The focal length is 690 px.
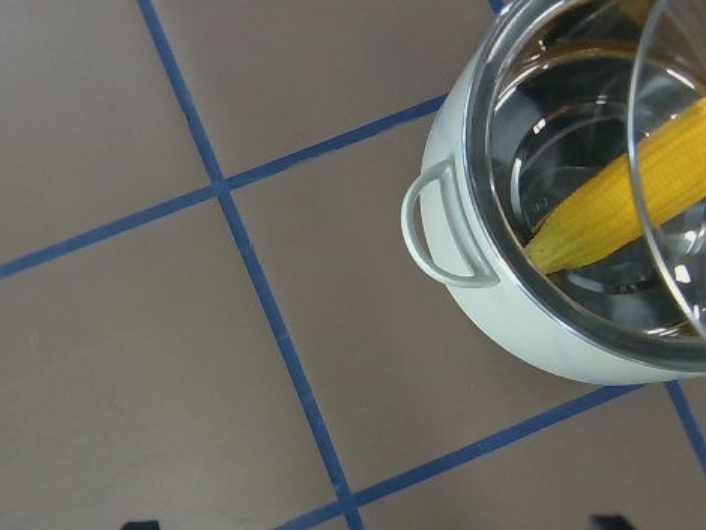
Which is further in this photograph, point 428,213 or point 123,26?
point 123,26

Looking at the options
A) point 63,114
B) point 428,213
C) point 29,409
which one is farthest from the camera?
point 63,114

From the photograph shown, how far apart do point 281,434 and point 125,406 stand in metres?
0.11

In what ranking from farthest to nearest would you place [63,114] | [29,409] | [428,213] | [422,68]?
[422,68] > [63,114] > [29,409] > [428,213]

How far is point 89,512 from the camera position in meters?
0.46

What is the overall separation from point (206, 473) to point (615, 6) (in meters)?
0.40

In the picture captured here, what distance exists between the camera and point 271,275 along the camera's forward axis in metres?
0.50

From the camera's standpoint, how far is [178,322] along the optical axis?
48.4 centimetres

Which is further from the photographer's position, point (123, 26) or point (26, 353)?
point (123, 26)

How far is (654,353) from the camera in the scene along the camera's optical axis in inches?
14.92

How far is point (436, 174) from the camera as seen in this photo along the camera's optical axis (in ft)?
1.32

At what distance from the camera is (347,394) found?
1.603ft

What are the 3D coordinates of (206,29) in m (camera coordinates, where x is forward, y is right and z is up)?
(0.519, -0.110, 0.177)

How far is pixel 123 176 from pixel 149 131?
0.04 metres

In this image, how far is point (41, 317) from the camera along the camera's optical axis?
475 millimetres

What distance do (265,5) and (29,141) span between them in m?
0.20

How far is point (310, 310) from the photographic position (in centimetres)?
49.5

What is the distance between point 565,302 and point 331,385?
18.2 centimetres

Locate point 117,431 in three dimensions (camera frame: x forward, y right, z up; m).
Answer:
(0.468, -0.162, -0.115)

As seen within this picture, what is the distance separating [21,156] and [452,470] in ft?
1.25

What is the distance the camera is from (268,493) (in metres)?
0.47

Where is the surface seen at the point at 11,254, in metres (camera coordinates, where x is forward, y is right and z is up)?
(0.479, -0.241, 0.008)

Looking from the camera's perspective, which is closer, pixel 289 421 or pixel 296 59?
pixel 289 421
